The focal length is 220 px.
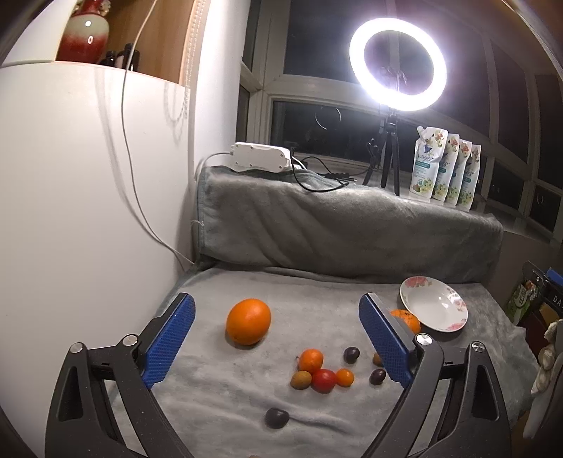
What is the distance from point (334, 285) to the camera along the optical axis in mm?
446

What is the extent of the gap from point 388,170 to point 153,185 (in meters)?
0.533

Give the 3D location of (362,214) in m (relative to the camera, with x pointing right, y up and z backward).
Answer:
(0.166, 0.039, -0.395)

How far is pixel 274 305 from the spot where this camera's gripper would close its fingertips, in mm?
270

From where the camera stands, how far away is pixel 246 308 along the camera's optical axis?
29.9cm

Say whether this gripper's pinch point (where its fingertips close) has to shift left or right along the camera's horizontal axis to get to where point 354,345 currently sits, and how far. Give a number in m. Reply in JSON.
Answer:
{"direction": "right", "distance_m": 0.126}

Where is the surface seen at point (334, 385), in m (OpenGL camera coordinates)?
(0.074, -0.196, -0.224)

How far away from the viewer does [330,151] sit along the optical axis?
1.131m

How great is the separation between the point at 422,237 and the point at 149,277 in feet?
1.794

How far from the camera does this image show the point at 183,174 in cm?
39.4

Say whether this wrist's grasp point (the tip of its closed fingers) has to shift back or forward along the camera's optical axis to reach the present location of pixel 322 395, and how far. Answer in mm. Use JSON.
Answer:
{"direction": "forward", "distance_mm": 90}

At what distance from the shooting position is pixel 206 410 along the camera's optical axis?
187 mm

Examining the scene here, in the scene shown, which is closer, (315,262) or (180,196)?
(180,196)

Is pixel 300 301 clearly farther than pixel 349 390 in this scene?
Yes

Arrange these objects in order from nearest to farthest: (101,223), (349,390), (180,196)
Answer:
(101,223) < (349,390) < (180,196)

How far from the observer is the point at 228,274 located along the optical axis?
45.0 centimetres

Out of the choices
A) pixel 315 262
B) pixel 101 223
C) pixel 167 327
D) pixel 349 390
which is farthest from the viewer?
pixel 315 262

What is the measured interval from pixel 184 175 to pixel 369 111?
1.038 meters

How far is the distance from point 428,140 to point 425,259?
1.236ft

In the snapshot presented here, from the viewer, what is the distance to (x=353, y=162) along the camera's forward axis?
3.634 feet

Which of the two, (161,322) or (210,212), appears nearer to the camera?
(161,322)

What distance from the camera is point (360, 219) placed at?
0.398m

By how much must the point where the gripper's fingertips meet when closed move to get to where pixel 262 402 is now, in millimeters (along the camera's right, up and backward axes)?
(-18, -174, -78)

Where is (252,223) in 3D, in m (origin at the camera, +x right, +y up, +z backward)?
(-0.052, 0.022, -0.443)

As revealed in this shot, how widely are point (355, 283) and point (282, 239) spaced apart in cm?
19.4

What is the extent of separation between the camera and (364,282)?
457 mm

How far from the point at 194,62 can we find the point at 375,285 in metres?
0.623
